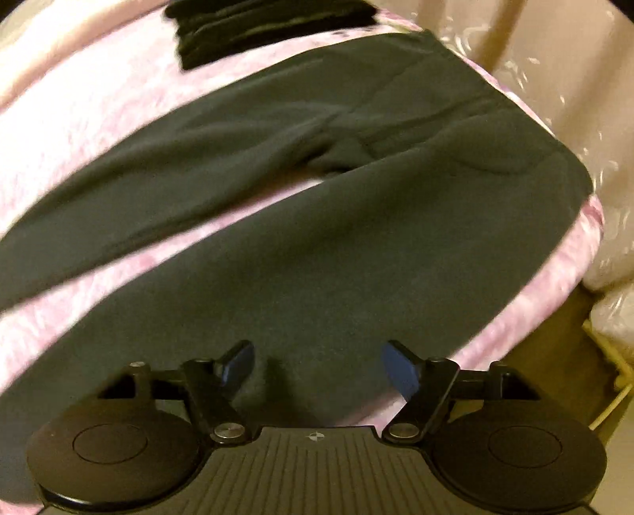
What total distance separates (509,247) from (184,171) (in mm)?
308

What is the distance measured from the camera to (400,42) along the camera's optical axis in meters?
0.318

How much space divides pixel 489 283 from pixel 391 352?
14.0 centimetres

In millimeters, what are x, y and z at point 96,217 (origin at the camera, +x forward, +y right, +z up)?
(250, -226, 66)

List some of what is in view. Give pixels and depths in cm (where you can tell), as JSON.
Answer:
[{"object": "pink fluffy blanket", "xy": [79, 103]}, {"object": "folded black garment", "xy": [269, 28], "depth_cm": 34.5}]

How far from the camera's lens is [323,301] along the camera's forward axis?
0.652ft

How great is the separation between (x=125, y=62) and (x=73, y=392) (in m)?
0.547

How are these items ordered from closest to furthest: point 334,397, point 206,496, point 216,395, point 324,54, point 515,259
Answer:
1. point 206,496
2. point 216,395
3. point 334,397
4. point 515,259
5. point 324,54

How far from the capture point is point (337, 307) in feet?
0.646

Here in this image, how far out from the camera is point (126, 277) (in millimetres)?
233

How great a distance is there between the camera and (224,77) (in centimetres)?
32.0

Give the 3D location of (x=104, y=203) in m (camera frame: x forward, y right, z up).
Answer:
(0.255, -0.220, 0.082)

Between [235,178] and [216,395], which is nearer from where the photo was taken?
[216,395]

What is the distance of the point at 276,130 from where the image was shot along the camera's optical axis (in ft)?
0.848

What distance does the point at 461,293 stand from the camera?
0.662 ft

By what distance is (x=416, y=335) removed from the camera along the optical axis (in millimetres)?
180

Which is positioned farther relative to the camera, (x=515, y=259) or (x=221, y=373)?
(x=515, y=259)

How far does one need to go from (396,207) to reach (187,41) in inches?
16.44
